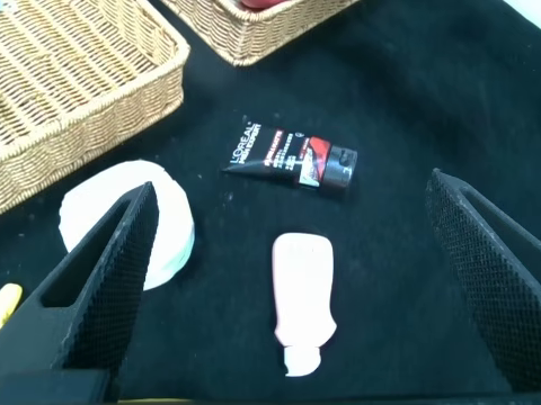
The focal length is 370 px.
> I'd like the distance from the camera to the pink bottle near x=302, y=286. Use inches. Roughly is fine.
The camera is 12 in from the pink bottle near x=302, y=286.
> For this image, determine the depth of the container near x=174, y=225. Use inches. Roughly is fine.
11 in from the camera.
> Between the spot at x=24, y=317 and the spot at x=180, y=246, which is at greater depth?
The spot at x=180, y=246, it's more distant.
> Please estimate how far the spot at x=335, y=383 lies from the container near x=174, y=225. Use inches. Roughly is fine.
My estimate is 7 in.
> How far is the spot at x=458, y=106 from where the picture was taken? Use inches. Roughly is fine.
It's roughly 20 in from the lens.
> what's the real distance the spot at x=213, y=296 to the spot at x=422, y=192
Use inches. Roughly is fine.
It's about 10 in.
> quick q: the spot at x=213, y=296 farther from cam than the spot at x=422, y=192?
no
